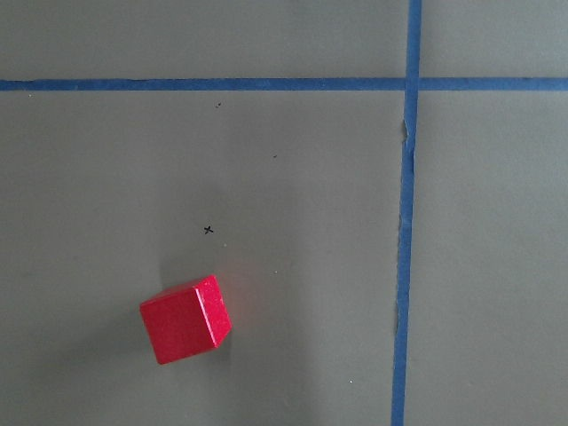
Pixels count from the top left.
Q: Tell me the distance from the viewpoint to the spot at (411, 277). (in cm) Digits only.
A: 34.1
Q: Would you say the spot at (336, 188) lies more than 20 cm from where the camera is? (Y/N)
A: Y
Q: how far is the spot at (224, 133) from the spot at (349, 328) in real life
(in cm) Digits only.
A: 19.7
Q: If I'm looking through this camera, how far away is the spot at (186, 145) in cm? Digits only.
A: 35.5
Q: How long would a straight line from the spot at (336, 188) to the spot at (186, 145) be in cm? Digits only.
A: 13.4
Q: how far away is the spot at (110, 395) from the camera in this shot
(in cm) Digits only.
A: 37.3
Q: How far does the spot at (224, 133) lie from the point of view of this shot in cm? Digits only.
A: 35.1
